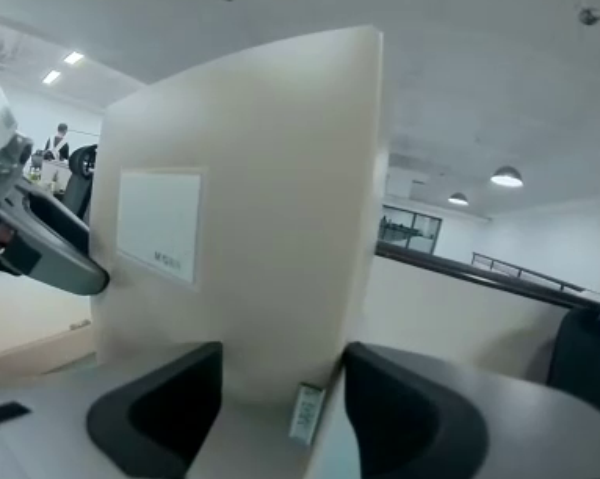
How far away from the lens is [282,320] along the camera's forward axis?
0.10 meters

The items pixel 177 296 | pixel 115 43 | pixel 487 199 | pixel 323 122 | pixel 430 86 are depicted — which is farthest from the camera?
pixel 487 199

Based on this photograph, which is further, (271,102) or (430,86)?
(430,86)

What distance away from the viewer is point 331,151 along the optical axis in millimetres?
89

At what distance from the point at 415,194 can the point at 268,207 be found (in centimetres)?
685.3

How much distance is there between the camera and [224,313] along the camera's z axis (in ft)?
0.34

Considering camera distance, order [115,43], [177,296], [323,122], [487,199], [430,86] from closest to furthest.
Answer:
[323,122] < [177,296] < [115,43] < [430,86] < [487,199]

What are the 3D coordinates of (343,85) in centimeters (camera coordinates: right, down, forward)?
(1.9, -6.4, 8.6)

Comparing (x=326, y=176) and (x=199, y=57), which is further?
(x=199, y=57)

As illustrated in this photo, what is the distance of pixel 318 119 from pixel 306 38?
1.83 inches

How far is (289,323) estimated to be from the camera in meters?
0.10

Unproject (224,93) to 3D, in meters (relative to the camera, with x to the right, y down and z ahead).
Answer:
(-0.037, -0.073, 0.100)

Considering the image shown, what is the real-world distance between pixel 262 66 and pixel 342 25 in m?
3.49

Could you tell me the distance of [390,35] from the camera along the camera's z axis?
7.566 ft

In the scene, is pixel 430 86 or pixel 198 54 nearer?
pixel 198 54

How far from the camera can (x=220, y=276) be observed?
0.344ft

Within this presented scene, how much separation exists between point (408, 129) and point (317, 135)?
533.4 centimetres

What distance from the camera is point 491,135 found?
356.9cm

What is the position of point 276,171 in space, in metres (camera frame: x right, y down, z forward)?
(-0.010, -0.029, 0.095)

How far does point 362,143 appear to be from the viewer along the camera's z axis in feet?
0.28

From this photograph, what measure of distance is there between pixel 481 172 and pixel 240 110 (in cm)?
680.2

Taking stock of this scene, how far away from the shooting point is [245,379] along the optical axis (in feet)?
0.34

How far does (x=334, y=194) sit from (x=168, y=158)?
9.3cm
